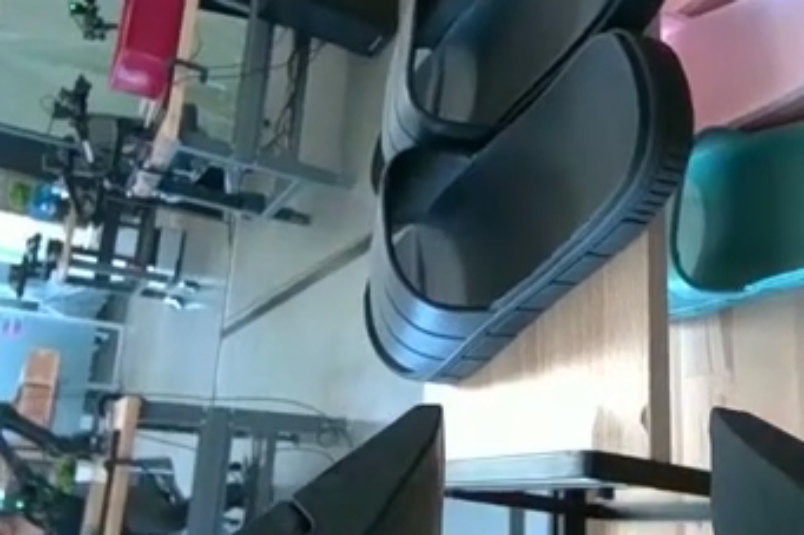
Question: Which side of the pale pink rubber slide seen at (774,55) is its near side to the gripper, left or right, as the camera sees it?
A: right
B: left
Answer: B

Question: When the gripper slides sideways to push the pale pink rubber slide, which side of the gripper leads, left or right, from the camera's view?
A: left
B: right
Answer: B

